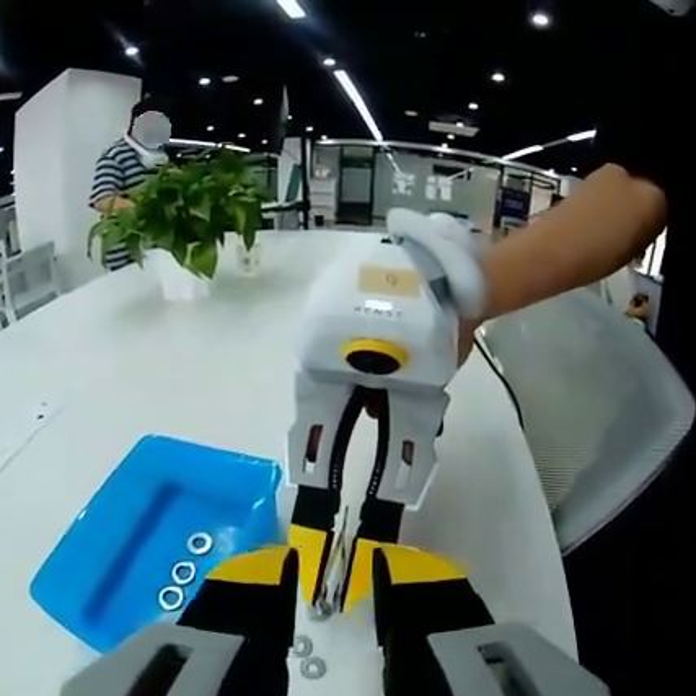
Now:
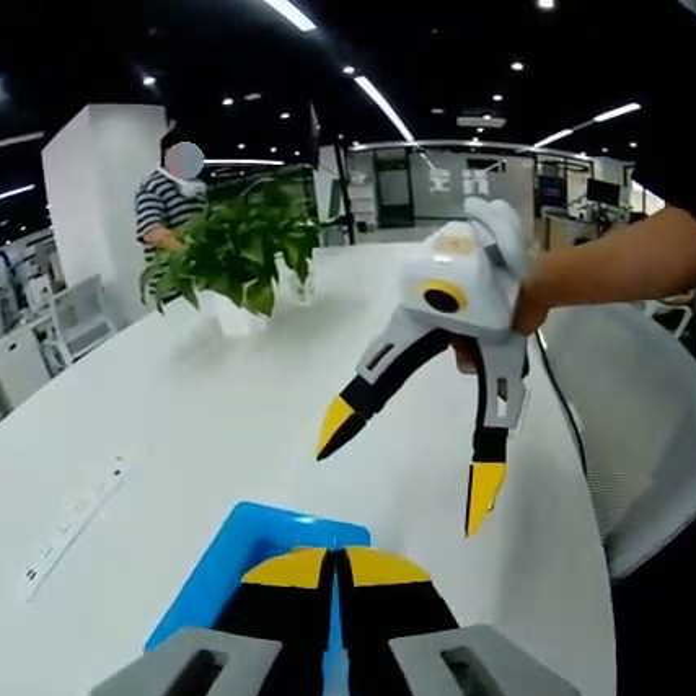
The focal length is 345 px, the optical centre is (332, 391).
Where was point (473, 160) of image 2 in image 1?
[439, 166]
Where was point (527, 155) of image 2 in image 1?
[494, 166]
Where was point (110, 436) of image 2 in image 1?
[38, 386]
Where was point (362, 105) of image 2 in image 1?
[336, 99]
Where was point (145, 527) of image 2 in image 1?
[58, 472]
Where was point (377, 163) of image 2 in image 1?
[342, 160]
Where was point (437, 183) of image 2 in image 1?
[400, 185]
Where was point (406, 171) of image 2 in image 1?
[371, 171]
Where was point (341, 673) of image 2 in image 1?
hidden
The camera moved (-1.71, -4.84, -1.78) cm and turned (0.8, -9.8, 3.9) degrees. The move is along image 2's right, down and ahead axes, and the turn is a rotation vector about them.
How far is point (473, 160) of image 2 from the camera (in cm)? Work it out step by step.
Same point in image 1: (439, 166)
Lens distortion: too large to triangulate
Depth by eye ≈ 452.3 cm
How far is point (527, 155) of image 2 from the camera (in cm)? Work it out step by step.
Same point in image 1: (494, 166)
Lens distortion: too large to triangulate
Depth by eye ≈ 409.6 cm
